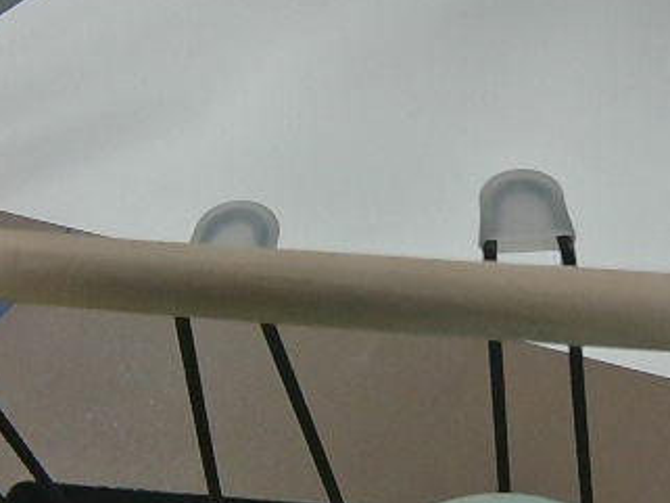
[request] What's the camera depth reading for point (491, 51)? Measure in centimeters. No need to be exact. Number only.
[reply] 79
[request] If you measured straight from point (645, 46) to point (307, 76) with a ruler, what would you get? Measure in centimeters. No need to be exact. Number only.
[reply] 28
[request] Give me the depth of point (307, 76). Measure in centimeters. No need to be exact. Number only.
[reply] 79
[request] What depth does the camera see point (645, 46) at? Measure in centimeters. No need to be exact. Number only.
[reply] 78
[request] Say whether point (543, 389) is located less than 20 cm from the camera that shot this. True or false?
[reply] False
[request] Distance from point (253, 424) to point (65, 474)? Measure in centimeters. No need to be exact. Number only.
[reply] 7
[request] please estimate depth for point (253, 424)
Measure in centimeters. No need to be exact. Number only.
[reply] 38
